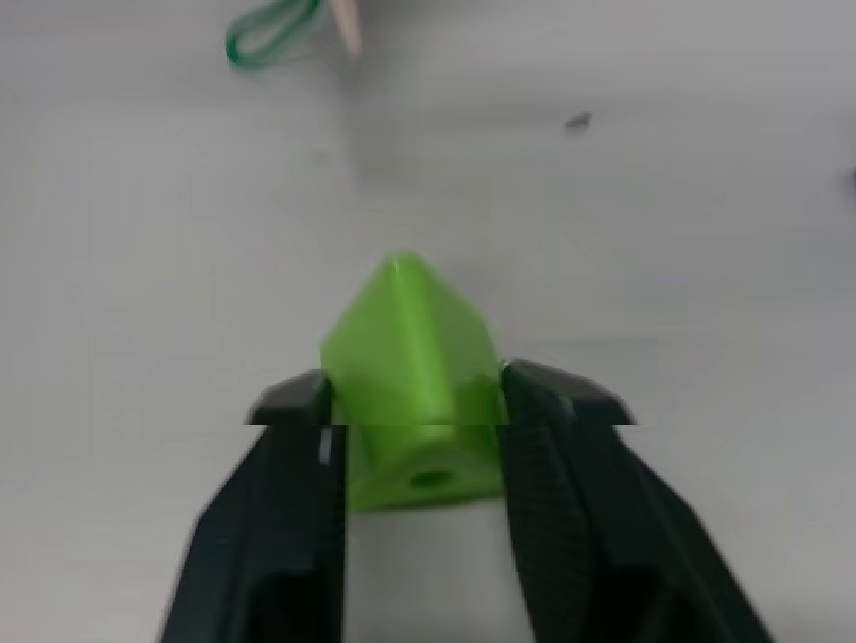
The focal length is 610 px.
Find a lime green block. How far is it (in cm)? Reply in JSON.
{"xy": [408, 360], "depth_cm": 8.8}
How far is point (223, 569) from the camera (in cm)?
6.2
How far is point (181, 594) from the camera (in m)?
0.060
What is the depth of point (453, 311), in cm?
10.1
